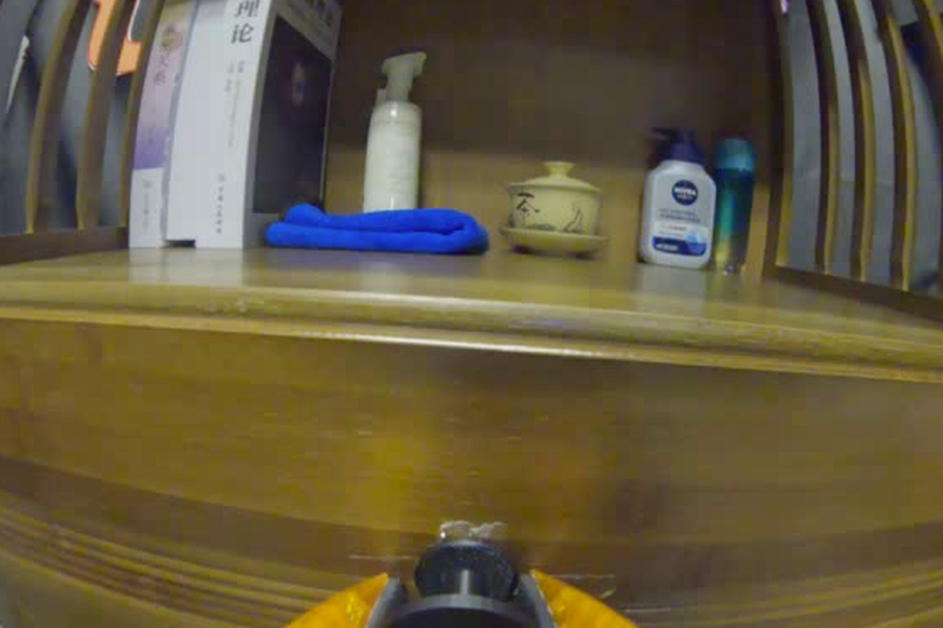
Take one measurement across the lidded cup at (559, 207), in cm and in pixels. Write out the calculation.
True span ≈ 6.9 cm
Endpoints: (508, 204), (599, 211)
Apparent span = sqrt((599 - 508)^2 + (211 - 204)^2) = 91 px
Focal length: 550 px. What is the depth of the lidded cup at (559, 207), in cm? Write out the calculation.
Depth = focal length * true span / apparent span = 550 * 6.9 / 91 = 41.7 cm
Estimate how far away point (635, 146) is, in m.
0.43
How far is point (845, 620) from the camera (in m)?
0.15
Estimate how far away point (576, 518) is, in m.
0.14
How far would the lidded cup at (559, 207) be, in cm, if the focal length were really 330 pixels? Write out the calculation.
Depth = focal length * true span / apparent span = 330 * 6.9 / 91 = 25.0 cm
